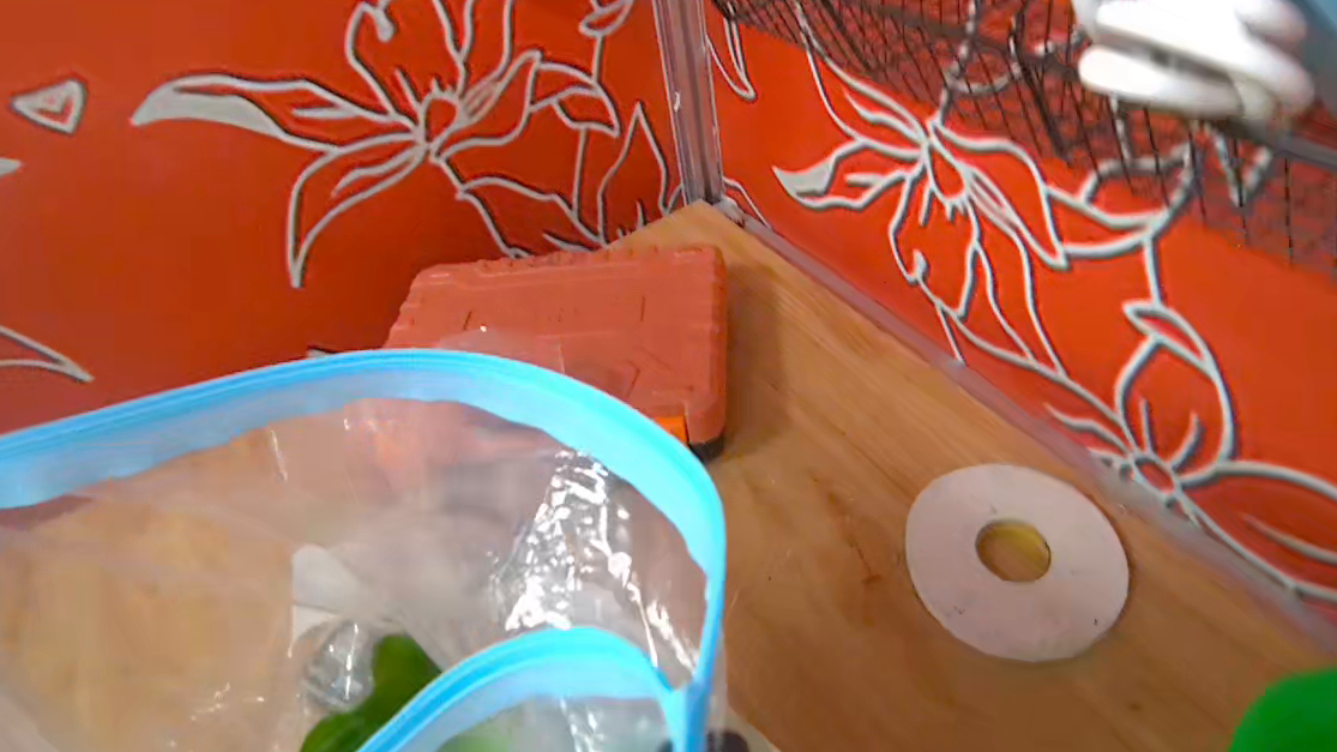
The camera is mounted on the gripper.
Which way should the gripper drift, right or left, to bump into the white tape roll?
right
To back away from the white tape roll, should the gripper move toward the left or right side of the image?
left
